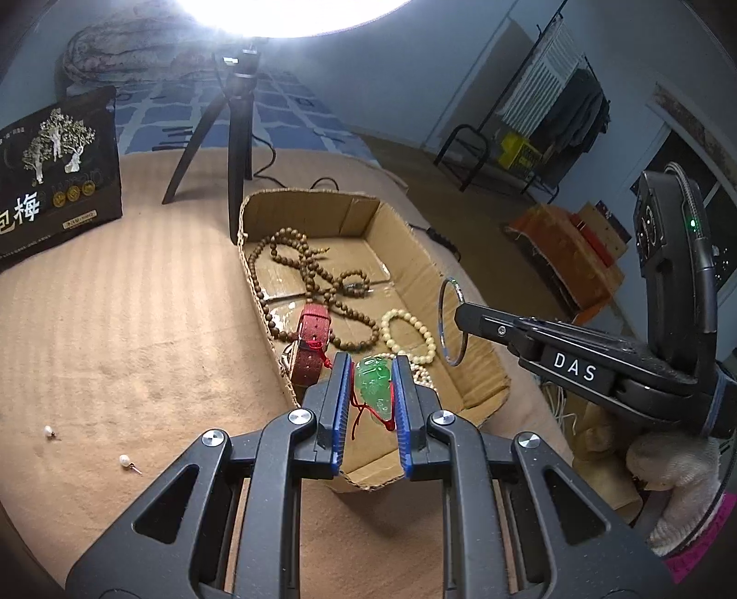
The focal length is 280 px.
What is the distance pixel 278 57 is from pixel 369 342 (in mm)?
1555

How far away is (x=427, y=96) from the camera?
1582mm

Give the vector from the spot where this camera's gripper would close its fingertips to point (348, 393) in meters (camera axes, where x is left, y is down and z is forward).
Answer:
(0.007, 0.002, -0.033)

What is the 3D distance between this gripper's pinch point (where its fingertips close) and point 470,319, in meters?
0.075

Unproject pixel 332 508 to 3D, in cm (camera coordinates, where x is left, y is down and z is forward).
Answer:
(2.6, 15.8, 16.0)

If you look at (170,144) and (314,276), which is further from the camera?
(170,144)

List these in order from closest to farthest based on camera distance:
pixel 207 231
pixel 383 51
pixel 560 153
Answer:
pixel 207 231, pixel 383 51, pixel 560 153

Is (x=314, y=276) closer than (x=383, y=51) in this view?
Yes

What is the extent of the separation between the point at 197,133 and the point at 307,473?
32.1cm

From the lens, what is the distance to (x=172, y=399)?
0.160 metres

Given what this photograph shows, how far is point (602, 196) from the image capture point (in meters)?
1.748

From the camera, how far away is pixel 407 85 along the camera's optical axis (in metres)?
1.473

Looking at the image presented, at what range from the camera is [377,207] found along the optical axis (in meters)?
0.332

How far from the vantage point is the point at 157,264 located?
0.722 feet

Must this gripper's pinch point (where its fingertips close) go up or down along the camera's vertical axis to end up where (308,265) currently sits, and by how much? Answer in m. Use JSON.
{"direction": "up", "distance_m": 0.059}

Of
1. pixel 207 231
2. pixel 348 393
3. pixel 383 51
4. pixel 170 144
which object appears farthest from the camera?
pixel 383 51

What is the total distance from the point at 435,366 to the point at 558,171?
2515 mm

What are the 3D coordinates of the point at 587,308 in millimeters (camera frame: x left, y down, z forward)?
(-1156, 99, 1170)

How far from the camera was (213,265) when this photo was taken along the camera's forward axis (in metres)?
0.250

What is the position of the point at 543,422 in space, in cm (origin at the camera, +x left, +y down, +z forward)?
(-23.1, 17.5, 29.4)

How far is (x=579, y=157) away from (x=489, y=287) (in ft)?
6.552

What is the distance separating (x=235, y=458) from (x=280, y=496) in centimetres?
2.2

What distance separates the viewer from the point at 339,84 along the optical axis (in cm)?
133.0

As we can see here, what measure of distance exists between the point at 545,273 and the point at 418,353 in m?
1.477

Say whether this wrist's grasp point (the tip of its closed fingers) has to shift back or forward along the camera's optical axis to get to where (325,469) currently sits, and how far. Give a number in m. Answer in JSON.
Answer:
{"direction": "back", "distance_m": 0.065}

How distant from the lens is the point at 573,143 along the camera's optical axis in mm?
1532

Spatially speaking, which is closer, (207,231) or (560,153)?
(207,231)
